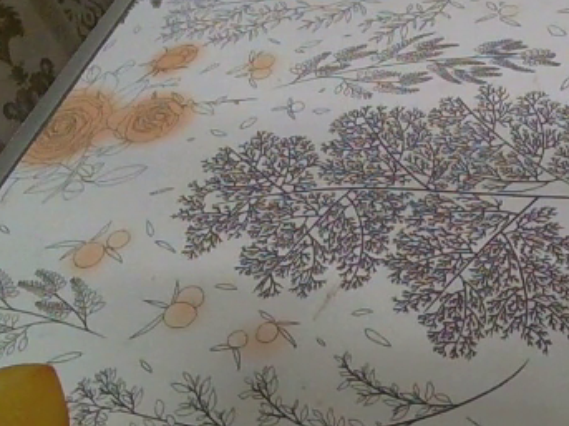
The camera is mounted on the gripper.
Point (115,101) lies at roughly 290 millimeters from the camera.
The direct distance between point (339,103) and point (513,262) works out to 97 millimeters.
The distance between the camera and point (204,72) comes out to 286 millimeters.
The difference in camera distance, point (279,164) minus point (329,372), is 55 millimeters.
From where the picture was taken, point (513,262) is about 185 millimeters away.
Point (339,103) sits 249 millimeters from the camera.
Point (329,372) and point (402,135) sit about 91 millimeters from each other.
